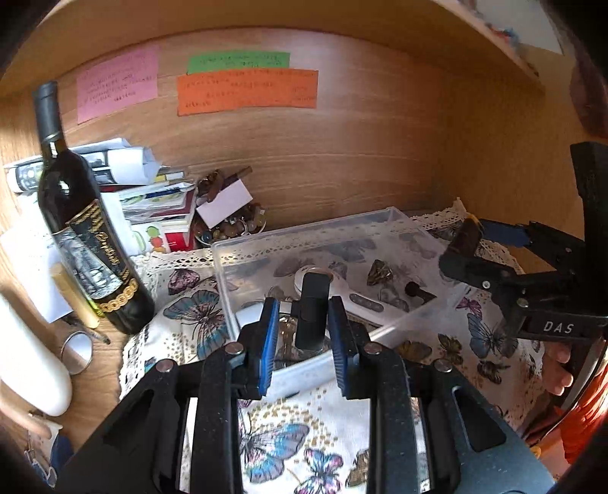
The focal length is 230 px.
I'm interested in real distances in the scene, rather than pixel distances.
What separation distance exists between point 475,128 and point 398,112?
0.17 metres

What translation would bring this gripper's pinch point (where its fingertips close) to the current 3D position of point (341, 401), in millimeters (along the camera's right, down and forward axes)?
(34, 107, 46)

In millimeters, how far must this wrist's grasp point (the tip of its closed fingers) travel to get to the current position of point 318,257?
209

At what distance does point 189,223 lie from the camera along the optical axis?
26.1 cm

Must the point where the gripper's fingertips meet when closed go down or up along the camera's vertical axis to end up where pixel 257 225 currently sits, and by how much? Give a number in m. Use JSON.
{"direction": "up", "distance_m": 0.063}

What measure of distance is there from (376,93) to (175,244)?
386 millimetres

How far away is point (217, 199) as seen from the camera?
11.19 inches

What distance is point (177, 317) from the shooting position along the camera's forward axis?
0.748 ft

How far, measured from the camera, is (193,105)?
258 millimetres

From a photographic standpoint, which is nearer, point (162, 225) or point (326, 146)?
point (162, 225)

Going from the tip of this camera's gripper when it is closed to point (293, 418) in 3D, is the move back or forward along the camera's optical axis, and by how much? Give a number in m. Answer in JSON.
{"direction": "forward", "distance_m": 0.033}

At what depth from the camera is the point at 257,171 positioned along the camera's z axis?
352 mm

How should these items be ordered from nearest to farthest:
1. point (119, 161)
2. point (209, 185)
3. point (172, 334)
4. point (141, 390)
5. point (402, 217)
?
point (141, 390)
point (119, 161)
point (172, 334)
point (209, 185)
point (402, 217)

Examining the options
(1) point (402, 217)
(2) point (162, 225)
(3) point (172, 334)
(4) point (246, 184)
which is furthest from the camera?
(4) point (246, 184)

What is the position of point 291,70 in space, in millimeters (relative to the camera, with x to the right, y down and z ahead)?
(-19, -254, 267)

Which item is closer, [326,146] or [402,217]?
[402,217]

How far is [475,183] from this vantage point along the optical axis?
366 millimetres

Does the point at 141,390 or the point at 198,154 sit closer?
the point at 141,390

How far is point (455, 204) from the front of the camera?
1.358 feet

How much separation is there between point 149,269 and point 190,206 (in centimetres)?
9.8

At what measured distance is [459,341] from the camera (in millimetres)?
224

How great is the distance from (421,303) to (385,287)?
5.5 cm

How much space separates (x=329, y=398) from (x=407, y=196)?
44.0 centimetres

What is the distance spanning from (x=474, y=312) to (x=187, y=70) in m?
0.52

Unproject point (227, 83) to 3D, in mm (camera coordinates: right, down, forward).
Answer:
(-107, -227, 254)

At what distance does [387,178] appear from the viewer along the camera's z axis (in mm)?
434

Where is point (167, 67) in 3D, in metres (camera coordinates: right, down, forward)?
(-0.187, -0.243, 0.206)
